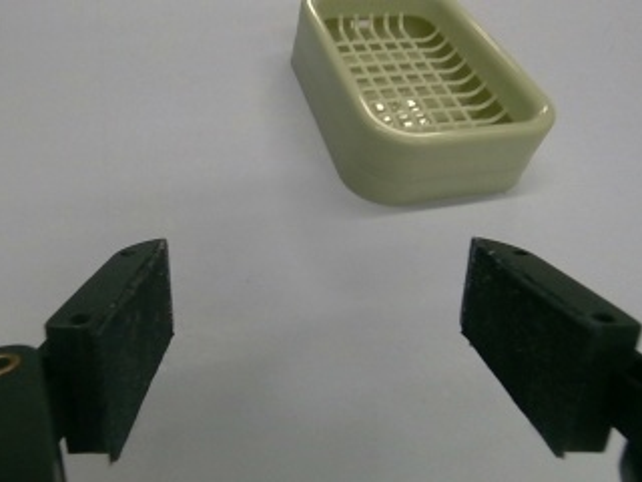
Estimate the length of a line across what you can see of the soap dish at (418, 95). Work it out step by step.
True size ≈ 10.2 cm
Edges: (307, 102), (548, 102)
Apparent size = 548 − 307 = 241 px
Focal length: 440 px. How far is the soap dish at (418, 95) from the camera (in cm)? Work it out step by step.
Distance = focal length × true size / apparent size = 440 × 10.2 / 241 = 18.6 cm
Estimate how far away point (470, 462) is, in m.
0.125
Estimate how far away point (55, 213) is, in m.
0.168
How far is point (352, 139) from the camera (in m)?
0.175
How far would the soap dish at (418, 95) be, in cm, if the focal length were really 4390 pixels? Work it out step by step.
Distance = focal length × true size / apparent size = 4390 × 10.2 / 241 = 185.8 cm
